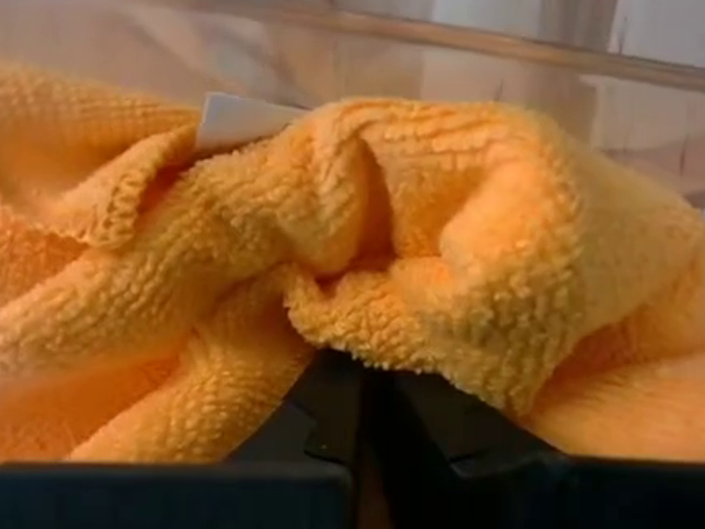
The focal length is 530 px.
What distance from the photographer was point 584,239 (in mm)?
79

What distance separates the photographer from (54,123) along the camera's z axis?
0.285 ft

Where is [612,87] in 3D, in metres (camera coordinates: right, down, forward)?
(0.066, -0.045, 0.138)

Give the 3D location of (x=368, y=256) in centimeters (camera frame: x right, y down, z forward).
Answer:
(0.3, -0.1, 9.3)

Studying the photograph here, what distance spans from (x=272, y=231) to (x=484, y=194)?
34 millimetres

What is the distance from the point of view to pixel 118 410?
0.297ft

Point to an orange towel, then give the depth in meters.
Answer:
(283,280), 0.090 meters

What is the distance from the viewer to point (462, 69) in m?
0.136

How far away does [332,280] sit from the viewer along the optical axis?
0.092 meters

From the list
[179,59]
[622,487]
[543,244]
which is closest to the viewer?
[622,487]

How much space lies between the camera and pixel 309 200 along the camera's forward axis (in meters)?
0.085

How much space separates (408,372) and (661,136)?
10.2 centimetres

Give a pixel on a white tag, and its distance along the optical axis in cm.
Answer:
(236,120), 9.1 cm

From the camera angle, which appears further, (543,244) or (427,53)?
(427,53)

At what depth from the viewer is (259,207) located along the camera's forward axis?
8.4cm

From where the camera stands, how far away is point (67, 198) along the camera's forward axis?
84mm

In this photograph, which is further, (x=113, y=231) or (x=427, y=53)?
(x=427, y=53)

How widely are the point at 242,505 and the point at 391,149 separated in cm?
6.3

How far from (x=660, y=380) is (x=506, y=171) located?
0.146 feet
